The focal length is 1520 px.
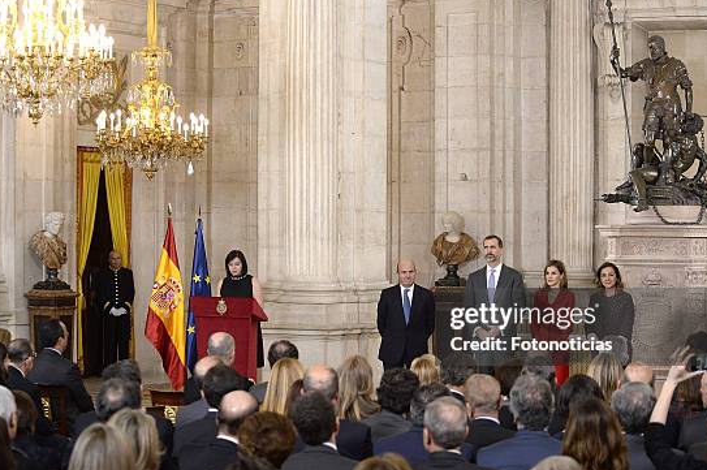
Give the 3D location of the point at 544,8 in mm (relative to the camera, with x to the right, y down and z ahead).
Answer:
(2153, -2548, 17118)

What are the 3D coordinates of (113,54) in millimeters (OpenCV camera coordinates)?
(-2722, -2056, 17320)

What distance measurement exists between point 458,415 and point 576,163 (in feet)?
37.3

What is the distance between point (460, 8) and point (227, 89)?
3.39 meters

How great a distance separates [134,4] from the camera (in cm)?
1788

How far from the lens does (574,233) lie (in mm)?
16516

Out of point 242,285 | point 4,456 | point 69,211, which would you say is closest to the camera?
point 4,456

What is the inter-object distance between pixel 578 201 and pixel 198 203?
4.93m

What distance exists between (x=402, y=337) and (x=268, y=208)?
1.98 m

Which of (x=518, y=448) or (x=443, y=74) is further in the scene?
(x=443, y=74)

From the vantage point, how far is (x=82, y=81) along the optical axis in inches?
515

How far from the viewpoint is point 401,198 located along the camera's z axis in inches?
709

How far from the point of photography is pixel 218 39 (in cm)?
1900

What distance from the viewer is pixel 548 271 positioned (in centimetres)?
1028

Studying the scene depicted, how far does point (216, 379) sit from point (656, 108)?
718 cm

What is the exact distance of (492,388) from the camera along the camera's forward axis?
6.70 meters

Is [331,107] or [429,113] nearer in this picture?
[331,107]

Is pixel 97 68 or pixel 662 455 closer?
pixel 662 455

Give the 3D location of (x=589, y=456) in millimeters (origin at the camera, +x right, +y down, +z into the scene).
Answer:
(811, 762, 5235)

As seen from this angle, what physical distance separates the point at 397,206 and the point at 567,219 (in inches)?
90.9

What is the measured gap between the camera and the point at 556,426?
269 inches

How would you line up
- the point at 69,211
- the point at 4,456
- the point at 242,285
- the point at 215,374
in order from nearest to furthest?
the point at 4,456
the point at 215,374
the point at 242,285
the point at 69,211

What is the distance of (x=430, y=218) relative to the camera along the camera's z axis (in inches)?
702
